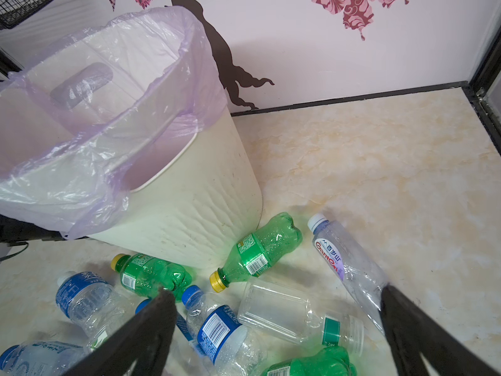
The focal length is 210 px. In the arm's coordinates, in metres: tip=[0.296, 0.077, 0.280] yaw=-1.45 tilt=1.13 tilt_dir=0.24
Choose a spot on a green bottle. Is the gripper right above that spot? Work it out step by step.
Green bottle: pixel (147, 273)
Where the gripper would land: (317, 331)
Gap right in the image: about -0.269 m
Gap up in the image: about 0.079 m
Image right, in the arm's axes = (cos(yaw), sin(yaw)) = (cos(-1.45), sin(-1.45)) = (0.121, -0.993)
Image up, in the arm's axes = (-sin(yaw), cos(yaw)) = (0.993, 0.121)
Move = gap right * image right + gap up * image up = -0.269 * (0.121, -0.993) + 0.079 * (0.993, 0.121) = (0.046, 0.277) m
Goal = tip + move = (0.296, 0.077) + (0.046, 0.277) = (0.342, 0.354) m
Distance to move = sqrt(0.046^2 + 0.277^2) = 0.281 m
Lined up (within 0.02 m)? 0.281 >= 0.02, so no
